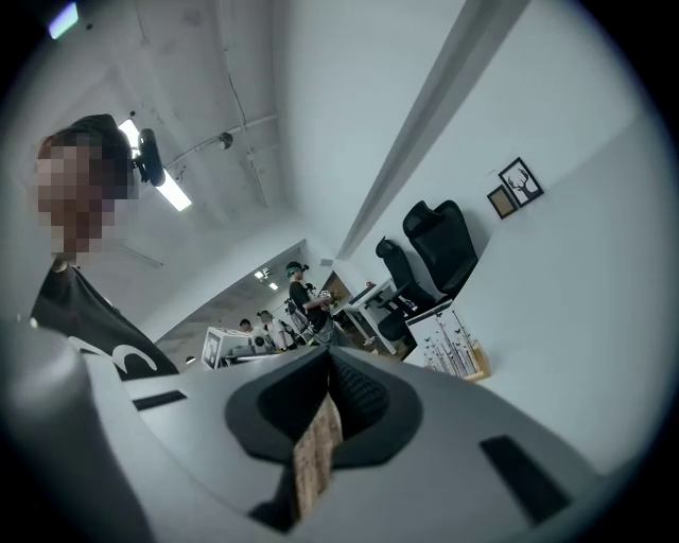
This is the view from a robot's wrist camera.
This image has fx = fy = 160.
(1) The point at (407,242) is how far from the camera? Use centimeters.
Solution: 125.4 centimeters
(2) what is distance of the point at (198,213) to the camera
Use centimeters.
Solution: 191.6 centimeters
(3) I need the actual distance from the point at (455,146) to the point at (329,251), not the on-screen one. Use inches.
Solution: 83.8 inches
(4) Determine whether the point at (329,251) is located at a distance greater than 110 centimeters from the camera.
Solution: yes
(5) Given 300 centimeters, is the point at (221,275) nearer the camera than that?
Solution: yes
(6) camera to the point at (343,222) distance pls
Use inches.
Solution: 65.8 inches
